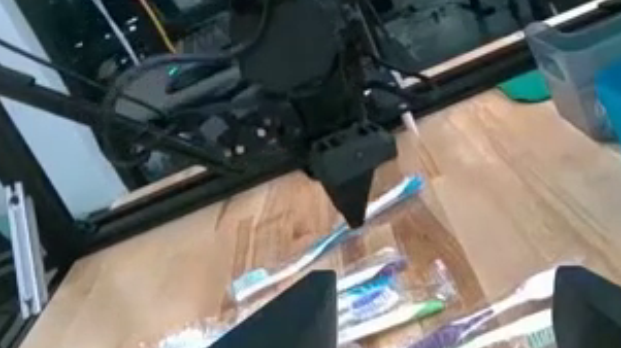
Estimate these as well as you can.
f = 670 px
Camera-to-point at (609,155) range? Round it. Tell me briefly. Somewhere near 49 cm.
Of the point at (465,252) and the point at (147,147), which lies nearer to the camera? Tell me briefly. The nearer one is the point at (465,252).
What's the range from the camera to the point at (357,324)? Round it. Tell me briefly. 43 cm or so.
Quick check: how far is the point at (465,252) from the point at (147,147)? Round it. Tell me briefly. The distance is about 43 cm.
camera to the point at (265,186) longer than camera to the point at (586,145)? yes
